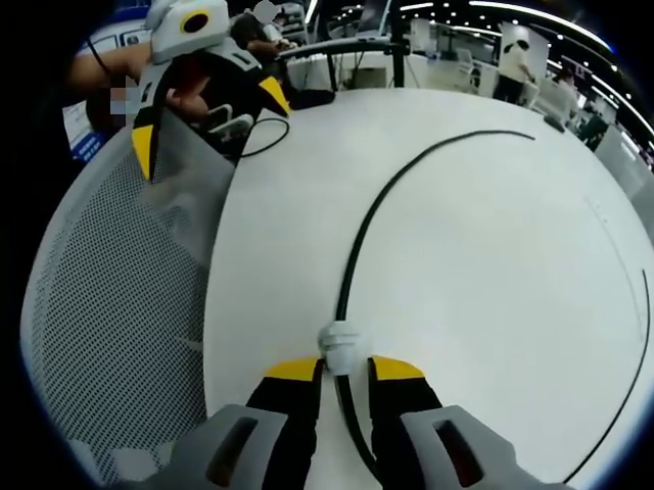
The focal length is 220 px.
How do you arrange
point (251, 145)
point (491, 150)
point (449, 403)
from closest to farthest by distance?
point (449, 403), point (491, 150), point (251, 145)

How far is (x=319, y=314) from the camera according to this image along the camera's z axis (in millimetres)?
145

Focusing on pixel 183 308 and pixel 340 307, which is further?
pixel 183 308

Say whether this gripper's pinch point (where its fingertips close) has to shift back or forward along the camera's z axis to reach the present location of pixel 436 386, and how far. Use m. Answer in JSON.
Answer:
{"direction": "back", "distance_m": 0.019}

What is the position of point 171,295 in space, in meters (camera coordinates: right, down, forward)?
(-0.159, 0.040, 0.161)

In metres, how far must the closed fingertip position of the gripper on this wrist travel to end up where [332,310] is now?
0.030

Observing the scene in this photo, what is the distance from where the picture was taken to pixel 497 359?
0.347 ft

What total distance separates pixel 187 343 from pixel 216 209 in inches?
6.42

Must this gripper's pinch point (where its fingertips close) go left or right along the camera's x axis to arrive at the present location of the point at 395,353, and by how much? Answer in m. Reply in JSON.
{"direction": "right", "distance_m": 0.034}

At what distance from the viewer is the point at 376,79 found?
149.4cm

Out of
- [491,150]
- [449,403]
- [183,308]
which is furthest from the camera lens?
[491,150]

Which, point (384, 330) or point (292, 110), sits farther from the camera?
point (292, 110)

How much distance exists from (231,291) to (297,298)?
60 mm

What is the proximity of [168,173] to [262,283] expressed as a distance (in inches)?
7.30

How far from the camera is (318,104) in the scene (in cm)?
37.4

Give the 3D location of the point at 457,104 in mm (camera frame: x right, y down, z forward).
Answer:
(284, -351, 359)

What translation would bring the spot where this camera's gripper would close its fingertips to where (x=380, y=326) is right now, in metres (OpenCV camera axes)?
(0.025, -0.014, 0.009)

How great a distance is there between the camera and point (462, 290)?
0.139 m

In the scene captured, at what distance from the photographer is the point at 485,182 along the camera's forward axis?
0.201m

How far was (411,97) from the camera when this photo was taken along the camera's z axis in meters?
0.381

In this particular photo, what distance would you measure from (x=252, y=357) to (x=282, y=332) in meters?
0.029

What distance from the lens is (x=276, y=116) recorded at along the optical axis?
0.376 meters

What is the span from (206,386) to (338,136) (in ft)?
1.092

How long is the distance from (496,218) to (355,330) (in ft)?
0.575

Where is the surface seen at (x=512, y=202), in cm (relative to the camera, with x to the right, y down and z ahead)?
(20.0, -5.8, 18.1)

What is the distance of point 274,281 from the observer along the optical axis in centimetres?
16.3

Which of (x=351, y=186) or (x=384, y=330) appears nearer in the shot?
(x=384, y=330)
